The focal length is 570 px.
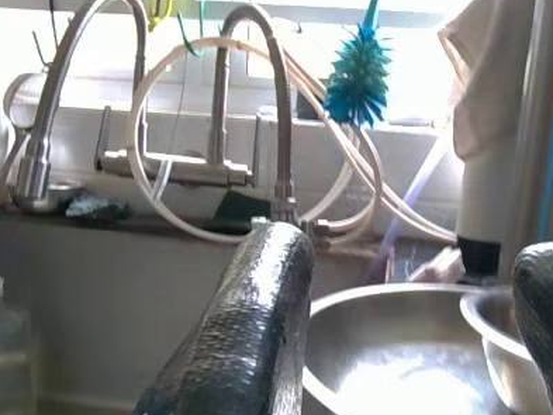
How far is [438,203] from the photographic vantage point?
2.000 feet

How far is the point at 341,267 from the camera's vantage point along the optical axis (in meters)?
0.610

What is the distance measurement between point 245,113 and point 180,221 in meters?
0.148

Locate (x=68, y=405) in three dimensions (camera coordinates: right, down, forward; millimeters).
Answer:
(-254, 244, 701)

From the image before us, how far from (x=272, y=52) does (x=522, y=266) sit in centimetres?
46.9

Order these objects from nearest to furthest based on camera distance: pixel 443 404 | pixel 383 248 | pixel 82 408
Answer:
pixel 443 404 < pixel 383 248 < pixel 82 408

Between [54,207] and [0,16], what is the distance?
0.878 ft

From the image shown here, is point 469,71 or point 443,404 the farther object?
point 469,71

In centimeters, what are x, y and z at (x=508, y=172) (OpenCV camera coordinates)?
(20.6, -3.2, 48.4)

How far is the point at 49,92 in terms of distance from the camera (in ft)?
1.699

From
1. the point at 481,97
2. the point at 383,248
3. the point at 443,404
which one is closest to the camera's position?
the point at 443,404

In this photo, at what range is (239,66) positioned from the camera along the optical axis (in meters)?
0.676

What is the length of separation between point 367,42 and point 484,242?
210 millimetres

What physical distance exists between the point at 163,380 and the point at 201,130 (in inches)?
25.11

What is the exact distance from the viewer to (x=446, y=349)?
11.88 inches

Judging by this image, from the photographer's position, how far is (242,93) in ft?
2.238

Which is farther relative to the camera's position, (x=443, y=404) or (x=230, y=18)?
(x=230, y=18)

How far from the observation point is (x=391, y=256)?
21.74 inches

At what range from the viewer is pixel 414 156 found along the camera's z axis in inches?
25.02

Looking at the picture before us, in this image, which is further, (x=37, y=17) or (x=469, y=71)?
(x=37, y=17)

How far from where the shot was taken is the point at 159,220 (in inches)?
26.68

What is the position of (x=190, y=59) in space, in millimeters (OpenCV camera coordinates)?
(-97, -168, 671)

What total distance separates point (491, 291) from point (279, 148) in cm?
27.8
